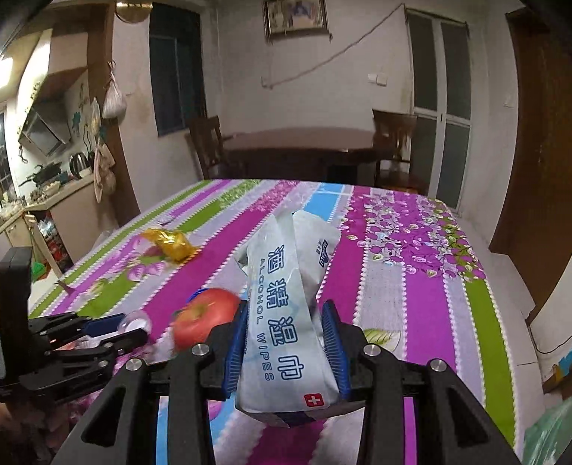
Input: Which is nearest the camera out of point x=287, y=151 and point x=336, y=378? Answer in a sentence.
Output: That's point x=336, y=378.
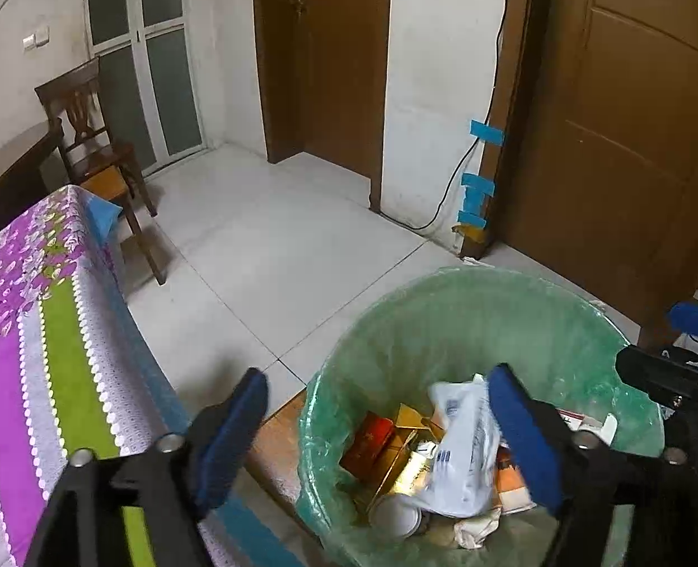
Input: Which is nearest the camera out of point x=181, y=123 and point x=163, y=341? Answer in a sentence.
Output: That's point x=163, y=341.
